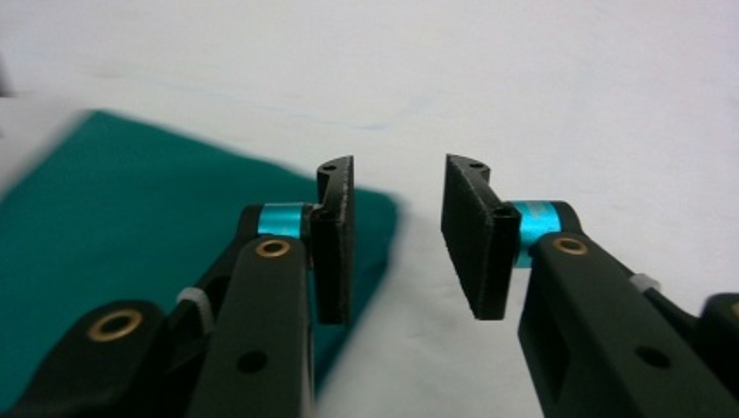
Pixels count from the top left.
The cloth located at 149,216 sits 19 centimeters from the camera.
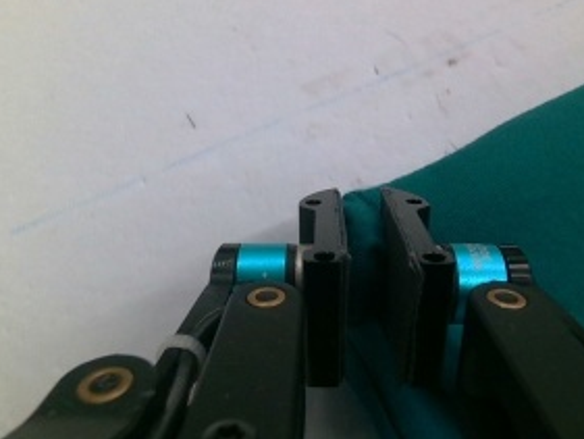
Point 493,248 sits 9 centimeters from the camera.
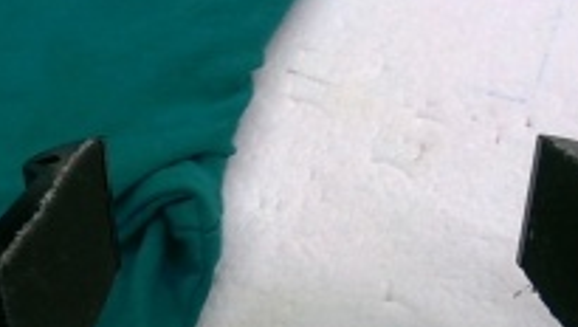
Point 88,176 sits 10 centimeters from the camera.
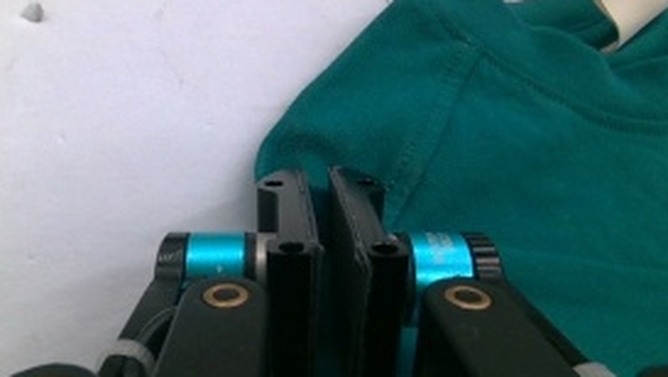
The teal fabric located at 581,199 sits 14 centimeters from the camera.
